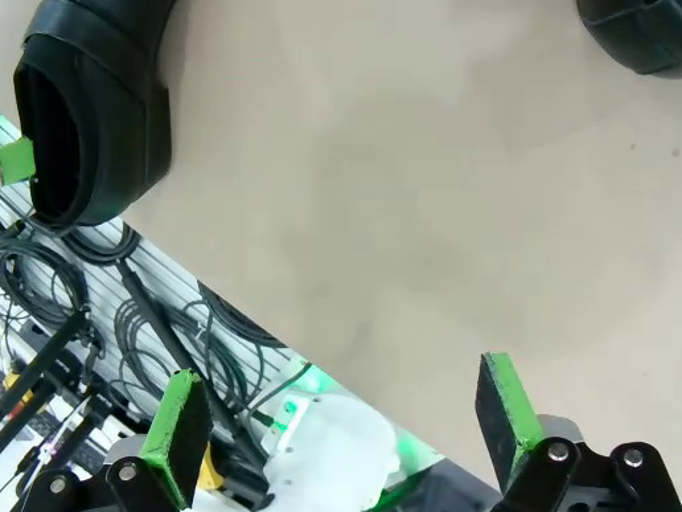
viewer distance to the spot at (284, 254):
32.6 cm.
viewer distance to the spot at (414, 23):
22.3 cm.
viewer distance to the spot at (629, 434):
30.9 cm.
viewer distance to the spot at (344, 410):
57.3 cm.
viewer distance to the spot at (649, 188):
22.2 cm.
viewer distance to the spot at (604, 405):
30.3 cm.
